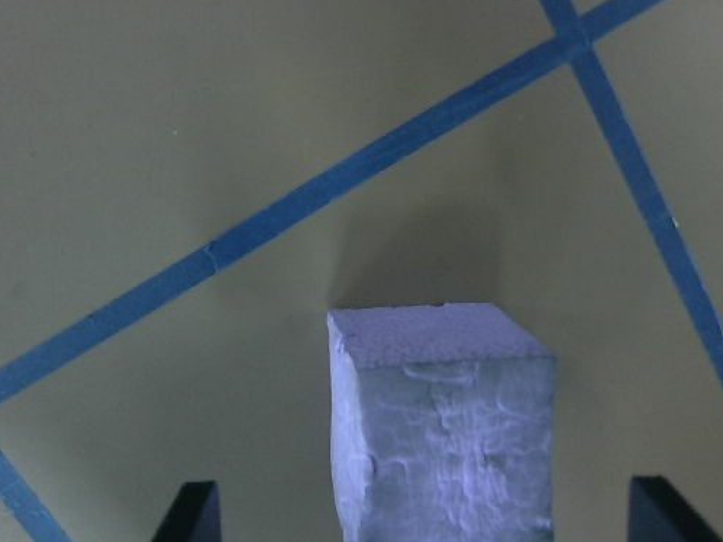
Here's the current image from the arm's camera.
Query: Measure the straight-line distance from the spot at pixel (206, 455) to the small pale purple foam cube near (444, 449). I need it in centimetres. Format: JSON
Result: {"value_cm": 9.4}
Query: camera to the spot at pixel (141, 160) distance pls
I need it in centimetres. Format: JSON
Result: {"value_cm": 21.3}
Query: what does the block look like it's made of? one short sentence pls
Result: It looks like it's made of foam.
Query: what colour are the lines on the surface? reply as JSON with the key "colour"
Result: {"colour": "blue"}
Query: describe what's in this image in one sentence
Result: A pale purple block with a rough, creased surface sits on a plain greyish surface marked with crossing blue lines, with dark gripper tips just visible at the bottom edge.
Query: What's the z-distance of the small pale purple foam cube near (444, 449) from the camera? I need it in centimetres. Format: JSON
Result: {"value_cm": 18.2}
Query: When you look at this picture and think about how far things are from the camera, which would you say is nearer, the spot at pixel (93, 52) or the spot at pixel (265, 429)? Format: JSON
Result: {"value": "spot at pixel (93, 52)"}
